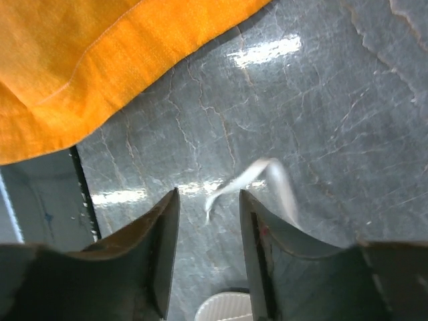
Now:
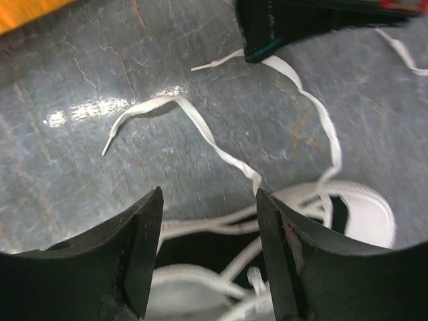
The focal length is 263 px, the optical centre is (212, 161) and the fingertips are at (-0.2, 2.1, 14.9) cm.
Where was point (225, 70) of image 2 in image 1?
[350, 142]
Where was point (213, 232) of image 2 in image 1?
out of view
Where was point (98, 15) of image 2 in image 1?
[201, 70]
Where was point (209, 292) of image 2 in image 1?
out of view
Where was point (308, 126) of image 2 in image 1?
out of view
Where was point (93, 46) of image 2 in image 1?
[194, 105]
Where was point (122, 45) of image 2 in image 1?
[224, 105]
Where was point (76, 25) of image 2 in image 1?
[179, 82]
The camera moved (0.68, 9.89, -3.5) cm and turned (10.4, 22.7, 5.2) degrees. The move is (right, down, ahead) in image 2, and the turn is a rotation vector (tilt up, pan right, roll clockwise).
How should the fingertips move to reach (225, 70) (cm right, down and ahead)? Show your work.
Match in image 1: (350, 142)
Lens distortion: small
Without the rotation = (350, 142) rotated by (-10.4, -22.7, -5.2) degrees = (235, 183)
Parallax in y = 183 - 70 = 113 px
Pixels from centre = 183 - 161 = 22 px
Depth = (focal length * move down - pixels from centre * move ahead) / parallax = (263 * 9.89 - 22 * (-3.5)) / 113 = (2601.07 - (-77)) / 113 = 2678.07 / 113 = 23.7 cm
Right of the camera = (x - centre x) * depth / focal length = (225 - 212) * 23.7 / 263 = 1.2 cm
Down from the camera = (y - centre y) * depth / focal length = (70 - 161) * 23.7 / 263 = -8.2 cm
From the fingertips = (right, down, depth) - fingertips = (1.2, -8.2, 23.7) - (-0.2, 2.1, 14.9) = (1.4, -10.3, 8.8) cm
Between the fingers? no
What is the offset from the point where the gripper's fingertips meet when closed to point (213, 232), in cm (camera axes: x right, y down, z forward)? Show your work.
Match in image 1: out of view, so can't triangulate
Depth ≈ 18.9 cm
Right of the camera = (x - centre x) * depth / focal length = (213 - 212) * 18.9 / 263 = 0.1 cm
Down from the camera = (y - centre y) * depth / focal length = (232 - 161) * 18.9 / 263 = 5.1 cm
From the fingertips = (right, down, depth) - fingertips = (0.1, 5.1, 18.9) - (-0.2, 2.1, 14.9) = (0.3, 3.0, 4.0) cm
Between the fingers? no
